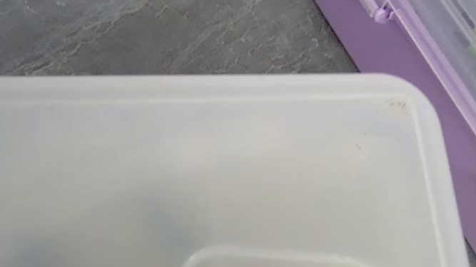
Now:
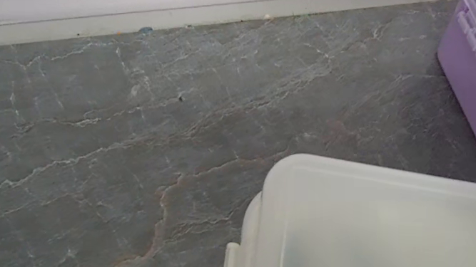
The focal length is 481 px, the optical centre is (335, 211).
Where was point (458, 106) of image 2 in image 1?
[337, 30]
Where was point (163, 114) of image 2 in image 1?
out of view
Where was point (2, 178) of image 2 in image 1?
out of view
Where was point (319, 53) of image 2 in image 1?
out of view
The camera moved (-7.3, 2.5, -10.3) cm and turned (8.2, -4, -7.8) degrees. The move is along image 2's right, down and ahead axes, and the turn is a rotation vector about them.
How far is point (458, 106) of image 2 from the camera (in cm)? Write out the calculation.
Same point in image 1: (337, 30)
Lens distortion: small, but non-square pixels can throw off triangulation
Depth ≈ 42.2 cm
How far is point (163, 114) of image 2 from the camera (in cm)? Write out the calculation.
Same point in image 1: out of view, so can't triangulate
Depth ≈ 35.6 cm
